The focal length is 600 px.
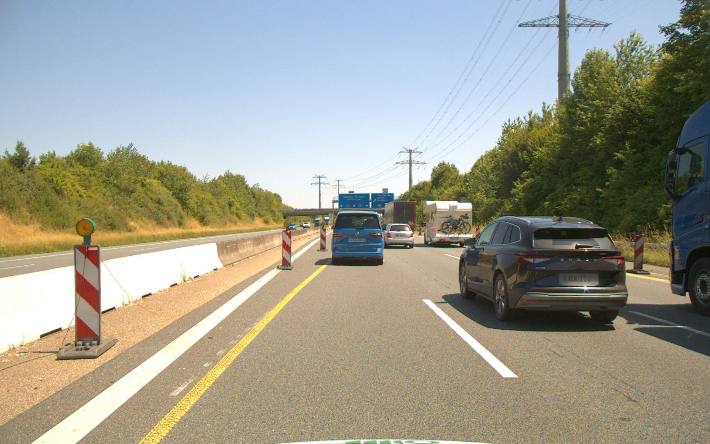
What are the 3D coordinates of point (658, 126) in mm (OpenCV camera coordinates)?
(16302, -4795, 32662)

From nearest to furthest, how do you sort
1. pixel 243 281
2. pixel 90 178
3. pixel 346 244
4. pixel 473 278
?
pixel 473 278 → pixel 243 281 → pixel 346 244 → pixel 90 178

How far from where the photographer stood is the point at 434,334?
818 centimetres

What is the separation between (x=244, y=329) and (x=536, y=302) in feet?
13.5

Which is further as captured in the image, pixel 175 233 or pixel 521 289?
pixel 175 233

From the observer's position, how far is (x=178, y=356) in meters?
6.69

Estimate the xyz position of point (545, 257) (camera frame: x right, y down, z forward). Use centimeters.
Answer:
(264, 53, 850)

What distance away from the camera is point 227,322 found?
8905 millimetres

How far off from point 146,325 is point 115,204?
238 ft

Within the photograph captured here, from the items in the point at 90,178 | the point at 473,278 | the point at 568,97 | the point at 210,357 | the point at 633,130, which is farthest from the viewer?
the point at 90,178

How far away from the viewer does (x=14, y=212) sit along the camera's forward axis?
49.2 meters

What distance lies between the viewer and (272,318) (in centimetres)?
933

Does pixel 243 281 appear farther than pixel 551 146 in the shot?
No

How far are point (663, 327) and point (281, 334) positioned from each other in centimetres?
560

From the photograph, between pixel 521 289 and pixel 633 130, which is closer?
pixel 521 289

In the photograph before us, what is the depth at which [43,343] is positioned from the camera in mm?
7441

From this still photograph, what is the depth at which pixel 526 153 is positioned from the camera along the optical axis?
6313 cm

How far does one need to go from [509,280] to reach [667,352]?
8.76 ft

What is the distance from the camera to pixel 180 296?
39.7 ft

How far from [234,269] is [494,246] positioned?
10.6 meters

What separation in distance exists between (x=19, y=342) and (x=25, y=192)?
5291cm

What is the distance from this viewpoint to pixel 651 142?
3805 cm

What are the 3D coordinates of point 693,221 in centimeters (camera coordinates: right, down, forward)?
(601, 5, 1079)
